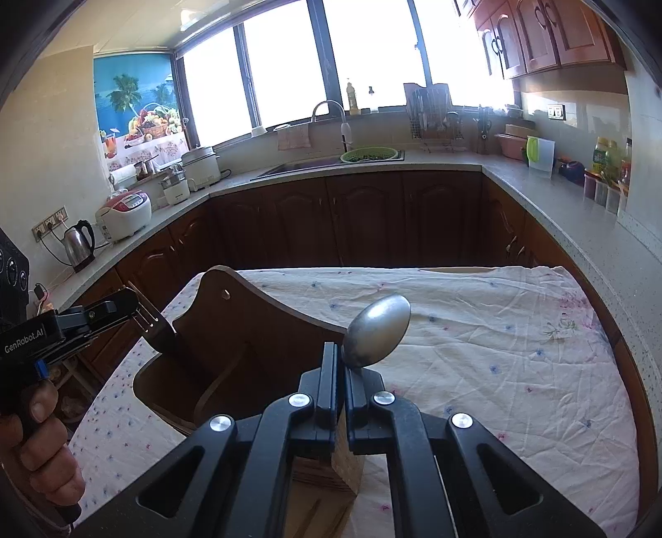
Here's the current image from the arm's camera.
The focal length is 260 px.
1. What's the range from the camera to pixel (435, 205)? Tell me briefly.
The depth of pixel (435, 205) is 1.044 m.
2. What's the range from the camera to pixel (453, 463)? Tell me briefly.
The depth of pixel (453, 463) is 0.053 m.
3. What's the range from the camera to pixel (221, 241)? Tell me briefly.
The depth of pixel (221, 241) is 1.424 m.
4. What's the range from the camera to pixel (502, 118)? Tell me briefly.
The depth of pixel (502, 118) is 1.039 m.
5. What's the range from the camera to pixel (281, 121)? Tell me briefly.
The depth of pixel (281, 121) is 1.633 m.
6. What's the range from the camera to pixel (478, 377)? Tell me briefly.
The depth of pixel (478, 377) is 0.232 m.
